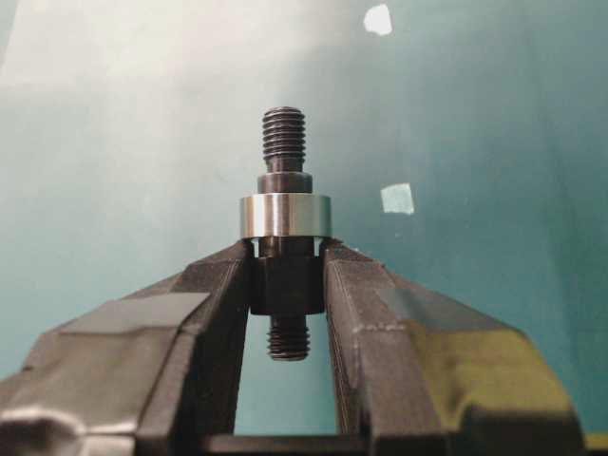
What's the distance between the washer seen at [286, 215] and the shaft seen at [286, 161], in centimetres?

1.5

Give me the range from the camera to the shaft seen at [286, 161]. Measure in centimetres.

16.2

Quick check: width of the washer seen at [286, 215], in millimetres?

11

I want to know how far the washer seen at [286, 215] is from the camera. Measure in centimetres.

15.7

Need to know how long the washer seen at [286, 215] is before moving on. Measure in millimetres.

23

